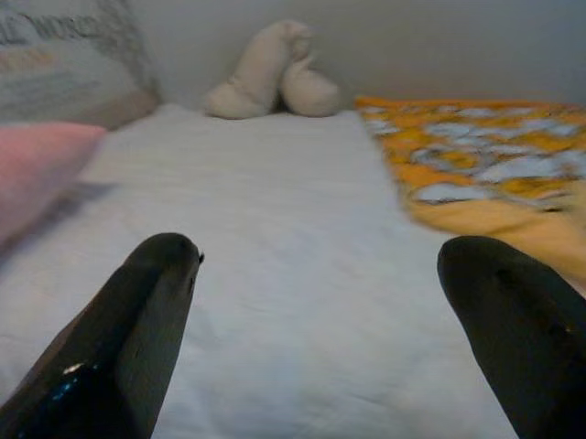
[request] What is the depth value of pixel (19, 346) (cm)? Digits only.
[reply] 36.8
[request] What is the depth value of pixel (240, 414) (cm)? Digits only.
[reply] 33.1
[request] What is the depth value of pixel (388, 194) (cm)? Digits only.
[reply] 67.2
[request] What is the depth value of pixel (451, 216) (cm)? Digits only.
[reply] 55.9
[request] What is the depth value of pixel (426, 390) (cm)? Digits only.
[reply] 33.7
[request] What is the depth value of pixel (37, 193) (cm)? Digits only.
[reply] 53.1
